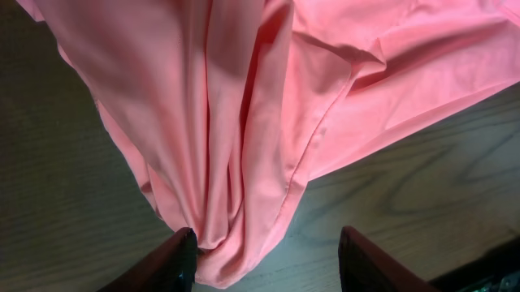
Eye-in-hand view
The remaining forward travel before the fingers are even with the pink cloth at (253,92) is 3in.
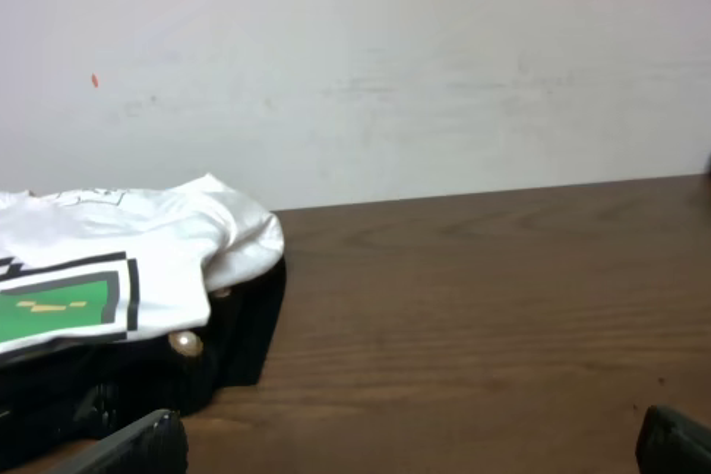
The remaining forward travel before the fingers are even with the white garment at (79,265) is 8in.
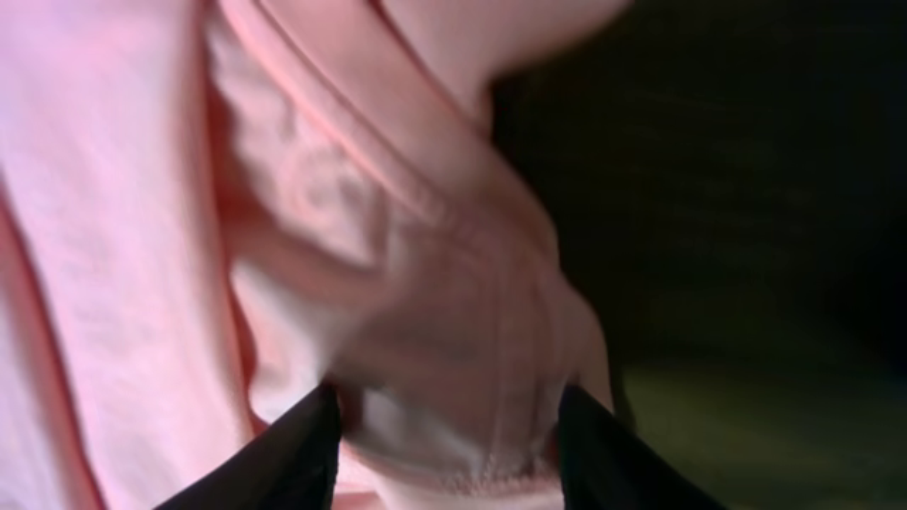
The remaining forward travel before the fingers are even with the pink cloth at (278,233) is 1in.
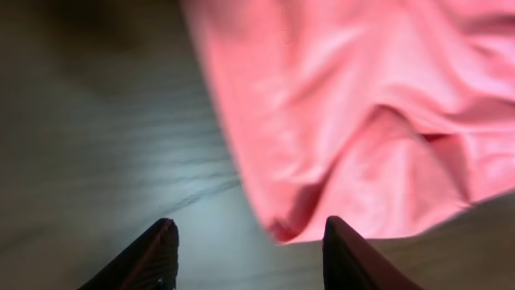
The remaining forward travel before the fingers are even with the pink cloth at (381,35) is 4in.
